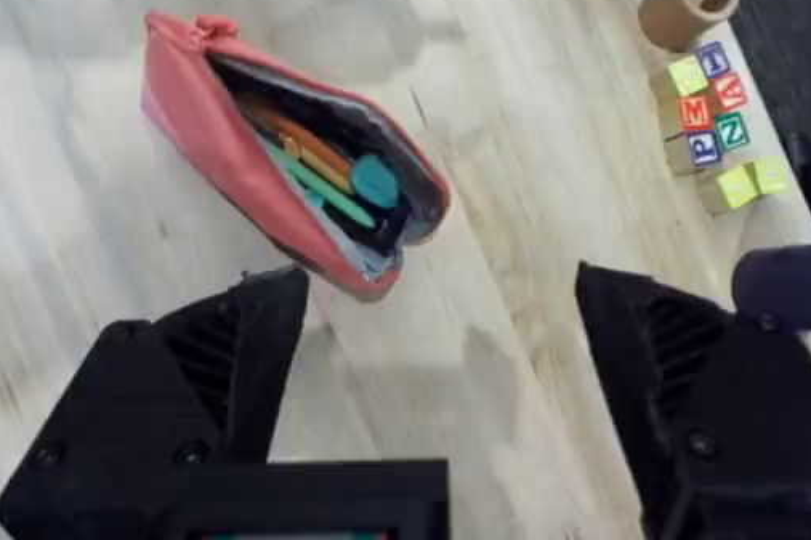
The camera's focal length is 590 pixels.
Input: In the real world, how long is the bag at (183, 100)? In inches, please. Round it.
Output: Roughly 9 inches at its longest.
